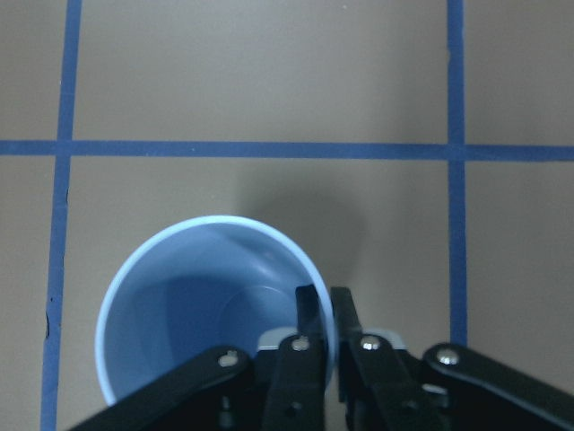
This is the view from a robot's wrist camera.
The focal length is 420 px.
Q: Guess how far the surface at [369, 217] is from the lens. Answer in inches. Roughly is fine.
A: About 10 in.
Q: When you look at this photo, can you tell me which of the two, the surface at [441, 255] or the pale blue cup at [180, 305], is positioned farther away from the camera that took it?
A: The surface at [441, 255].
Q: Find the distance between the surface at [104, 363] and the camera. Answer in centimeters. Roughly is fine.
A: About 14 cm.
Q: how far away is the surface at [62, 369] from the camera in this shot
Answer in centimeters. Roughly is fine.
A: About 25 cm.
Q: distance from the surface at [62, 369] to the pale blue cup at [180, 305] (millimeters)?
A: About 121 mm.
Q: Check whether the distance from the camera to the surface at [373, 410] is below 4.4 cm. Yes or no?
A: No.
